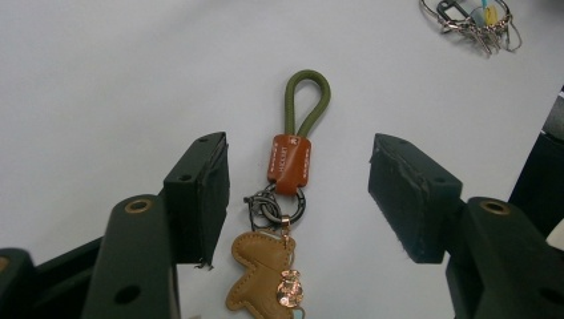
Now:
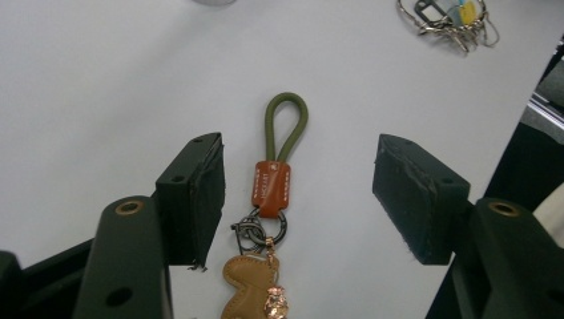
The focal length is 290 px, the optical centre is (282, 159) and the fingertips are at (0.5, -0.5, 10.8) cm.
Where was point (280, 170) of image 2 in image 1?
[300, 145]
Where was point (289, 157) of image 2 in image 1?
[310, 133]
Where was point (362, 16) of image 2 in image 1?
[385, 9]
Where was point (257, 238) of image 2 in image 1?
[272, 215]
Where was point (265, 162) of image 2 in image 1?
[284, 136]
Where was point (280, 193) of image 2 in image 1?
[299, 169]
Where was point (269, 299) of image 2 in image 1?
[282, 283]
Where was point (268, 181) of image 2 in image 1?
[287, 155]
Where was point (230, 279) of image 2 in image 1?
[240, 257]
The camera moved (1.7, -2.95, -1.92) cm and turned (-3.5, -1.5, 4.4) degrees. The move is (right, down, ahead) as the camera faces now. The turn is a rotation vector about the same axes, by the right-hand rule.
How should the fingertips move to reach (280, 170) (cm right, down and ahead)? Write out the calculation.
Same point in image 1: (300, 145)
Lens distortion: small
Corrected for the turn = (300, 145) rotated by (3.5, 1.5, -4.4) degrees = (306, 125)
Parallax in y = 125 - 170 = -45 px
Pixels from centre = 125 - 159 = -34 px
Depth = (focal length · move down - pixels from centre · move ahead) / parallax = (290 · (-2.95) - (-34) · (-1.92)) / (-45) = (-855.5 - 65.28) / (-45) = -920.78 / (-45) = 20.5 cm
Right of the camera = (x - centre x) · depth / focal length = (280 - 282) · 20.5 / 290 = -0.1 cm
Down from the camera = (y - centre y) · depth / focal length = (170 - 159) · 20.5 / 290 = 0.8 cm
From the fingertips = (right, down, depth) - fingertips = (-0.1, 0.8, 20.5) - (0.5, -0.5, 10.8) = (-0.6, 1.3, 9.7) cm
If I closed now, would that point be between the fingertips? no
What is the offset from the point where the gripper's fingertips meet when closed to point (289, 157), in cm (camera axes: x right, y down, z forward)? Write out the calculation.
Same point in image 1: (310, 133)
Lens distortion: small
Corrected for the turn = (310, 133) rotated by (3.5, 1.5, -4.4) degrees = (315, 113)
Parallax in y = 113 - 157 = -44 px
Pixels from centre = 113 - 159 = -46 px
Depth = (focal length · move down - pixels from centre · move ahead) / parallax = (290 · (-2.95) - (-46) · (-1.92)) / (-44) = (-855.5 - 88.32) / (-44) = -943.82 / (-44) = 21.5 cm
Right of the camera = (x - centre x) · depth / focal length = (289 - 282) · 21.5 / 290 = 0.5 cm
Down from the camera = (y - centre y) · depth / focal length = (157 - 159) · 21.5 / 290 = -0.1 cm
From the fingertips = (right, down, depth) - fingertips = (0.5, -0.1, 21.5) - (0.5, -0.5, 10.8) = (0.0, 0.4, 10.7) cm
If I closed now, would that point be between the fingertips? no
